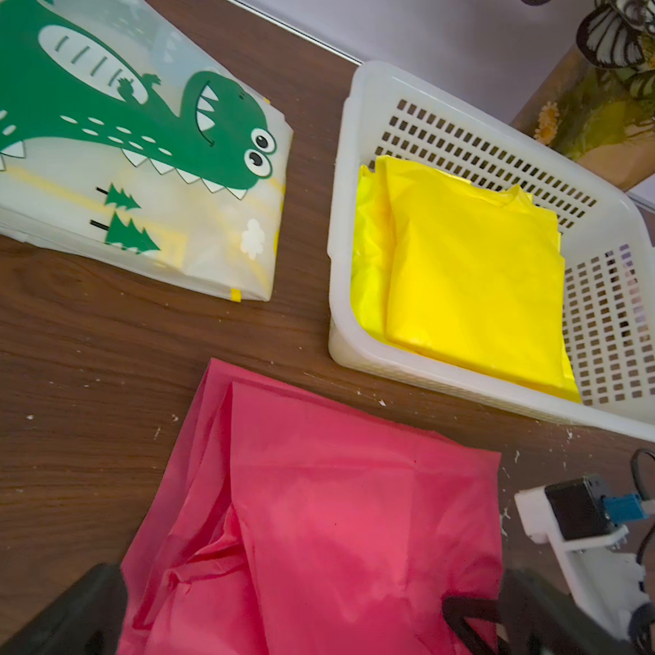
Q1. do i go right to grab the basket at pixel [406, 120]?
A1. yep

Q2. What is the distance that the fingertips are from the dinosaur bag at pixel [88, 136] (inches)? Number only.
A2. 11.9

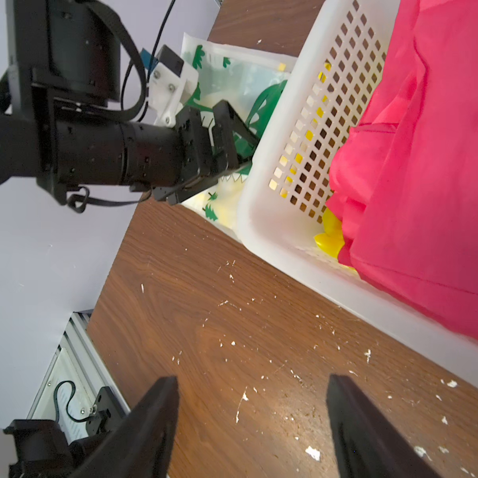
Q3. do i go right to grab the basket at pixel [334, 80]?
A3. yep

